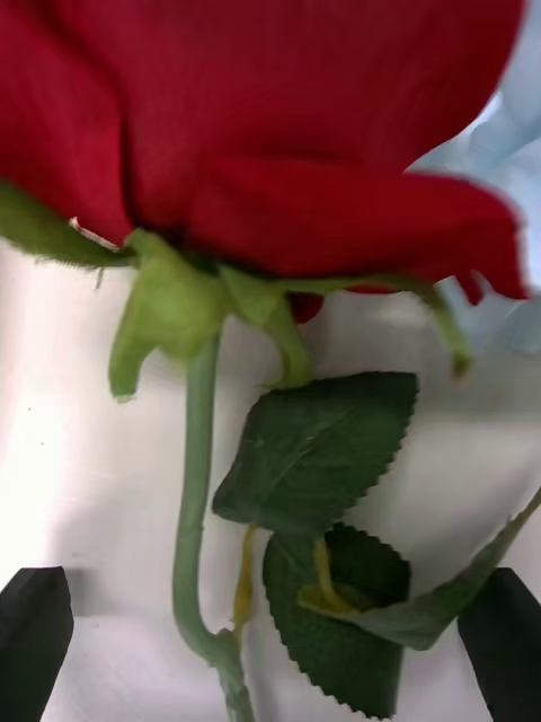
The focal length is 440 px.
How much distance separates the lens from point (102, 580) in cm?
10.7

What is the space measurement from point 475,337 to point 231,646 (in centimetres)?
8.9

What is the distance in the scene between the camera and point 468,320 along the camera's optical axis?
0.324 ft

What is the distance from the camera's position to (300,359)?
0.095 m

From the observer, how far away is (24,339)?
10.7 centimetres

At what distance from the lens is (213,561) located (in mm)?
106

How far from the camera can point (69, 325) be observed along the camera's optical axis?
107 millimetres

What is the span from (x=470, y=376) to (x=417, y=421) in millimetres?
16

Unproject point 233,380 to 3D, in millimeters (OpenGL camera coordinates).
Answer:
(-8, -5, -106)

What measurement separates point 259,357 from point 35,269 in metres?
0.059

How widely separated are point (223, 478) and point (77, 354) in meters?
0.046

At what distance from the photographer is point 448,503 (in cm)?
10.5

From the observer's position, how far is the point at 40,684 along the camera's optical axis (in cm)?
8.8

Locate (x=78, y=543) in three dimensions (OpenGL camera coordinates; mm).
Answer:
(-46, -45, -107)

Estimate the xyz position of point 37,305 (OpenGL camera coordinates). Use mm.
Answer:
(-56, 14, -107)

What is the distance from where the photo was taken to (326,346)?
105 mm

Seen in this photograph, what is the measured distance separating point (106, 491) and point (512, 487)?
97 millimetres
